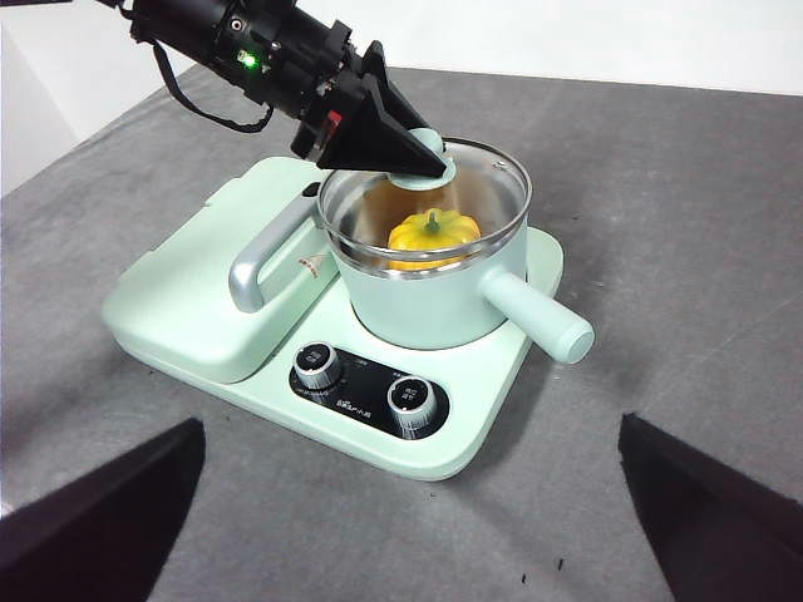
How far off is the pumpkin located at [436, 228] from the hand's fingertips? A rough figure will do.
Answer: 34 cm
